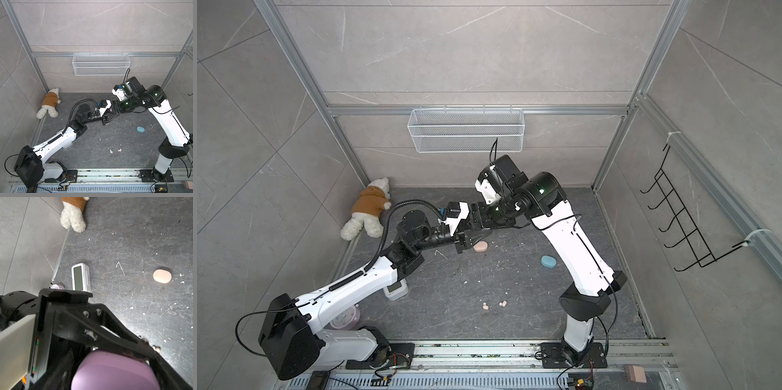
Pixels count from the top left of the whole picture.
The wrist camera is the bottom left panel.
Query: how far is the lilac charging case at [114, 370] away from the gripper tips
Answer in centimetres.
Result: 2.6cm
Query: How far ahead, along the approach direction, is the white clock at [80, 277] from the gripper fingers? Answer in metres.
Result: 0.419m
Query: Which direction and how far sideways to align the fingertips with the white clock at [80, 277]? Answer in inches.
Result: left by 5.4in
